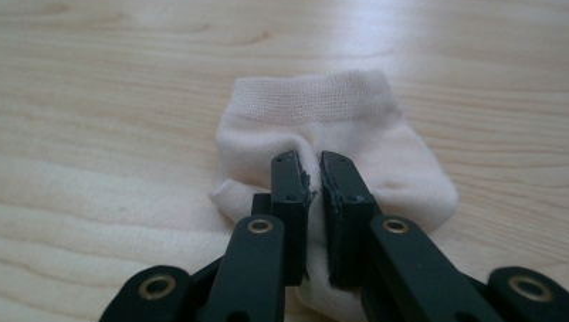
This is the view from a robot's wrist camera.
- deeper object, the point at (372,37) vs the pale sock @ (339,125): point at (372,37)
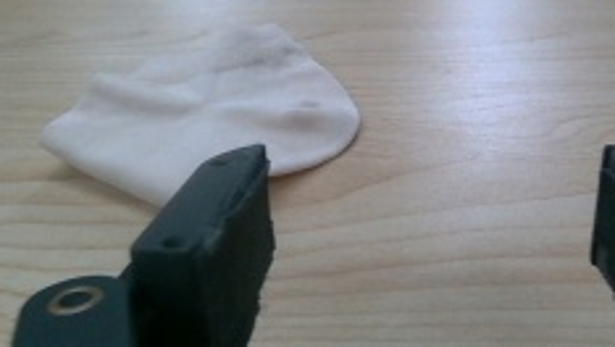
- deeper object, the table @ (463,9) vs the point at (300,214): table @ (463,9)
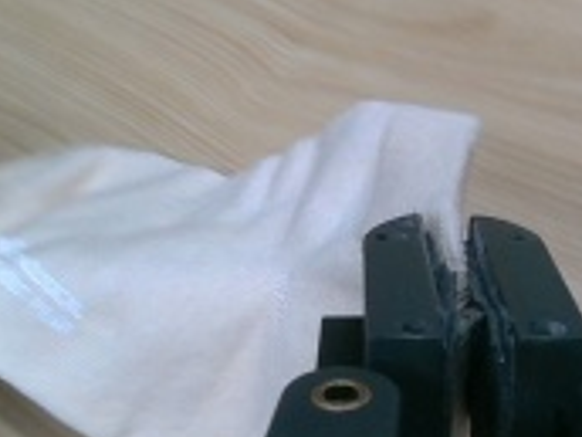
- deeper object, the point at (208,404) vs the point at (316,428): point at (208,404)
